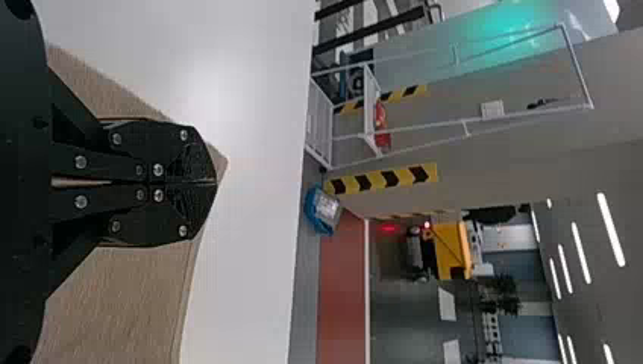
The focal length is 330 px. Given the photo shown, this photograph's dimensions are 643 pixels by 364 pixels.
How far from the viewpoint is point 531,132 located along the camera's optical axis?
184.3 centimetres

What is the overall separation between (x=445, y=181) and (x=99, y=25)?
6.851 ft

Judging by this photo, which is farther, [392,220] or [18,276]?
[392,220]

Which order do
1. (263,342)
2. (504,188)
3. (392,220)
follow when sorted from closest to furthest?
(263,342) < (504,188) < (392,220)

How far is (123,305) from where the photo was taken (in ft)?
0.774

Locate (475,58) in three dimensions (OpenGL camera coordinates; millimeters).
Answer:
(991, 813, -2176)

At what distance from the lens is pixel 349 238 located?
2812mm

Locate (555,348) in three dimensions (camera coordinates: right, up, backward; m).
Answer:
(7.580, -5.540, -10.779)

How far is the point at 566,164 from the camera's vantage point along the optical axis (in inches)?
73.49

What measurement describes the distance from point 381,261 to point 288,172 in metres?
3.190

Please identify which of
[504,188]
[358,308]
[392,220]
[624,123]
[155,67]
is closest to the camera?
[155,67]

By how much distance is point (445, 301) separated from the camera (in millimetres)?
6392

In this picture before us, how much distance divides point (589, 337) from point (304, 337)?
8.137m

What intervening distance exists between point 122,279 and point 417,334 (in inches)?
187.29

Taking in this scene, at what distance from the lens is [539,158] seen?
1804 millimetres

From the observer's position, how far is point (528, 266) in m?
11.890

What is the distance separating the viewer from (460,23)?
2.384 m

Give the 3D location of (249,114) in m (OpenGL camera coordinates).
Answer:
(-0.099, 0.085, -0.424)

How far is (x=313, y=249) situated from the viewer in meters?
2.192

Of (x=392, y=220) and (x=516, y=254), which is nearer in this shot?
(x=392, y=220)

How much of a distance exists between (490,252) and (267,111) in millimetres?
13995

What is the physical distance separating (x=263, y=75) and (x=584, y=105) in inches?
67.82

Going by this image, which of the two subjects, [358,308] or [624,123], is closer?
[624,123]
